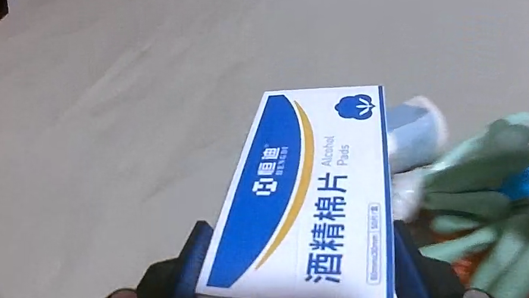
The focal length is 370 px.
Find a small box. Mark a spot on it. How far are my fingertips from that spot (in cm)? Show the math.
Where the fingertips would meet: pixel (300, 235), depth ≈ 13.1 cm
Small box: pixel (300, 258), depth ≈ 9.7 cm
Ahead = object depth − fingertip depth = 9.7 − 13.1 = -3.4 cm
Right of the fingertips ≈ 0.0 cm
Down from the fingertips ≈ -0.2 cm
Straight-line distance = √(ahead² + right² + down²) = √((-3.4)² + 0.0² + (-0.2)²) = 3.4 cm
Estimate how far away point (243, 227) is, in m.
0.108
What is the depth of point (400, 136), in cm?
22.3
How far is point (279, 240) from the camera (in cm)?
10.3
